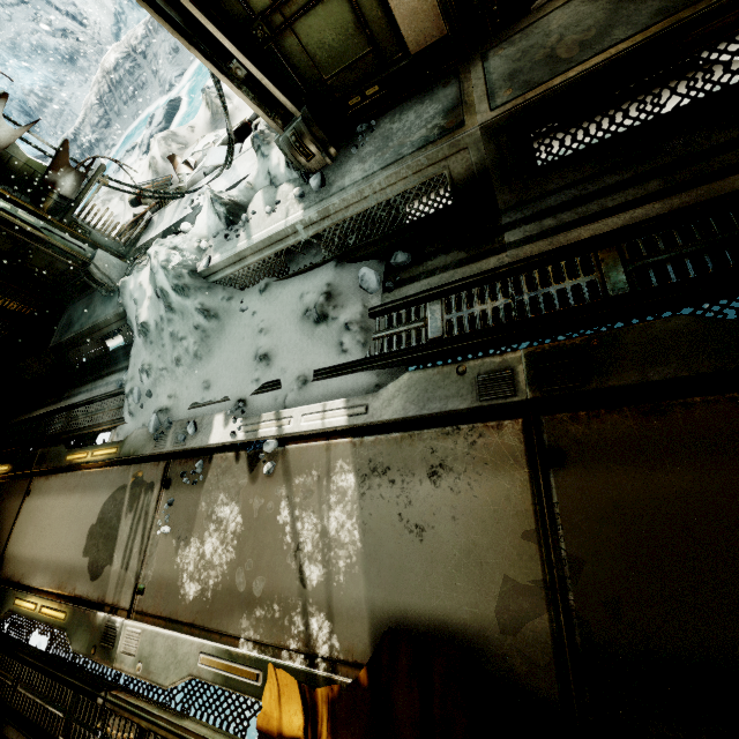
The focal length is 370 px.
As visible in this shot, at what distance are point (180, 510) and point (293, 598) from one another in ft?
5.32

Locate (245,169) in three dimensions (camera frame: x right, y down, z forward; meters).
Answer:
(-1.51, -2.44, 4.50)

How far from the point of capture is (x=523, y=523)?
1965 millimetres

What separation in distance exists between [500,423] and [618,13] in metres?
2.66

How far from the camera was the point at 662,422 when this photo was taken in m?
1.81

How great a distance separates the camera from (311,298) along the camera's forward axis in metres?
3.41

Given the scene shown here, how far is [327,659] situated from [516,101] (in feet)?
12.5

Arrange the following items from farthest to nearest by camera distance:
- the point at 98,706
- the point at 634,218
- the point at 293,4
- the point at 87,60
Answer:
1. the point at 87,60
2. the point at 98,706
3. the point at 293,4
4. the point at 634,218

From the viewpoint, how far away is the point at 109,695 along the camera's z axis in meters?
3.08

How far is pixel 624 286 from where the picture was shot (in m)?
2.11

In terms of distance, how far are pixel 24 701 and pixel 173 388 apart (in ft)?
11.0

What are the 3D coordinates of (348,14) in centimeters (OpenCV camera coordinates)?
(-16, -266, 276)

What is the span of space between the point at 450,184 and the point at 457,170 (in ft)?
0.33

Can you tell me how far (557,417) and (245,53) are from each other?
3.50 meters

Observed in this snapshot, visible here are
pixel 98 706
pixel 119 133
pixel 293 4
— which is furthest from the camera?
pixel 119 133

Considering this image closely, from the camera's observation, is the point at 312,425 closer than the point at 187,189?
Yes

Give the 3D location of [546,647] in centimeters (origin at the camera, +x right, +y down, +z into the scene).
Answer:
(83, 130, 173)

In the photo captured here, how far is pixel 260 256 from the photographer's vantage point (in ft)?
12.4

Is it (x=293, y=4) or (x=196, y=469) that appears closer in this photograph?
(x=293, y=4)

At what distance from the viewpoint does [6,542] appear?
17.5ft

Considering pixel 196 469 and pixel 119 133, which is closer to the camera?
pixel 196 469

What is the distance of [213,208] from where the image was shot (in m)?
4.25

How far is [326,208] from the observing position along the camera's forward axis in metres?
3.29
